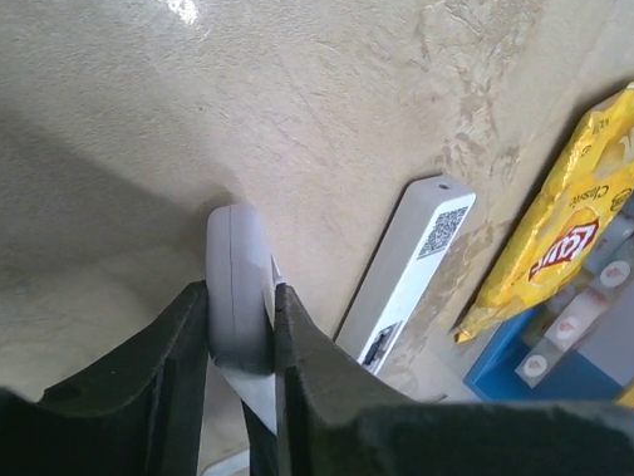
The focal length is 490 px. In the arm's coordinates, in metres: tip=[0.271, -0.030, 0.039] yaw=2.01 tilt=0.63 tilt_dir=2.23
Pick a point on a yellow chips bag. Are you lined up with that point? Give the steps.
Yellow chips bag: at (615, 141)
Where the gripper would land if lowered straight down: (193, 234)
Gap right in the picture ≈ 0.353 m
Gap up in the picture ≈ -0.084 m (measured in the arm's xy plane; from this camera angle, the point appears above the landing spot)
Picture right, in the arm's axes = (cos(yaw), sin(yaw)) = (cos(2.01), sin(2.01)) = (-0.425, 0.905)
Picture up, in the arm's axes = (-sin(yaw), cos(yaw)) = (-0.905, -0.425)
Move = gap right * picture right + gap up * picture up = 0.353 * (-0.425, 0.905) + (-0.084) * (-0.905, -0.425) = (-0.074, 0.355) m
Target = tip + move = (0.271, -0.030) + (-0.074, 0.355) = (0.197, 0.325) m
Distance to move = sqrt((-0.074)^2 + 0.355^2) = 0.363 m
Lined up (within 0.02 m)? 0.363 >= 0.02, so no
